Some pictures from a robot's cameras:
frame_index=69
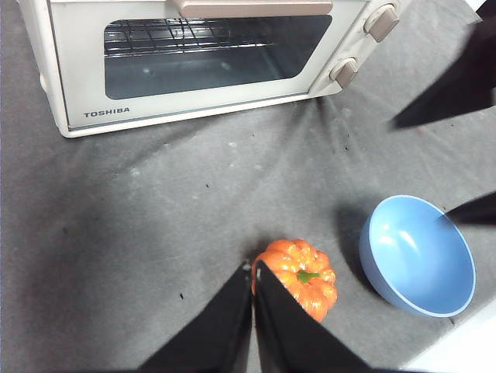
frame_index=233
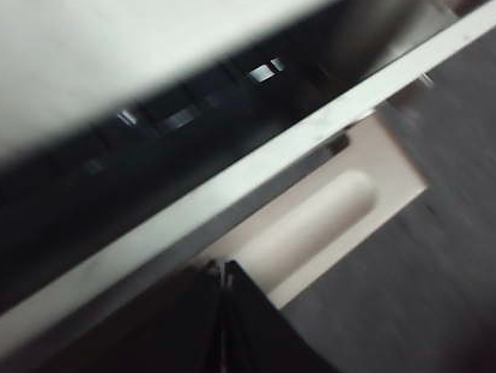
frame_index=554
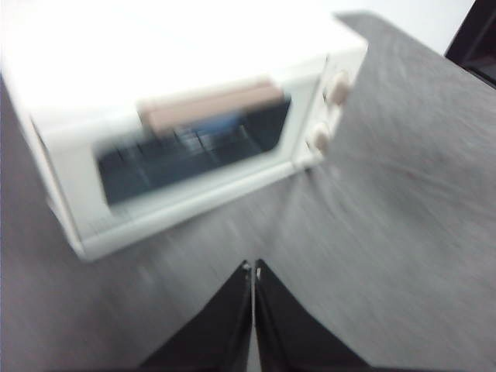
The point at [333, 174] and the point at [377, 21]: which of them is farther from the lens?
I'd go with the point at [377, 21].

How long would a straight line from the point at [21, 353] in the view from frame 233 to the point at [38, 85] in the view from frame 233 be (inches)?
About 2.3 inches apart.

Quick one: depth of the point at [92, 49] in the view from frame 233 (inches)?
4.9 inches or so.

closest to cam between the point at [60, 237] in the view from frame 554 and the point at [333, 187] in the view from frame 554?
The point at [60, 237] in the view from frame 554 is nearer.

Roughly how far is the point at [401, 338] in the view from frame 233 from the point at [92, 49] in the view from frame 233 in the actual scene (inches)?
About 10.5 inches apart.

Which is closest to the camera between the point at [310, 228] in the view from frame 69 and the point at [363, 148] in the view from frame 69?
Going with the point at [310, 228] in the view from frame 69.

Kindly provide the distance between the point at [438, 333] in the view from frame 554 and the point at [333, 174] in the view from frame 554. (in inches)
Around 10.3 inches, point to point.

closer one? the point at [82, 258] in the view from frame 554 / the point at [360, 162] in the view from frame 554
Pretty sure it's the point at [82, 258] in the view from frame 554.

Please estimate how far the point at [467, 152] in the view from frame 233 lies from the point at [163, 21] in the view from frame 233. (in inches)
They're about 12.2 inches apart.

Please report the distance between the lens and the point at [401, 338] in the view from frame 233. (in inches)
Approximately 12.9 inches.

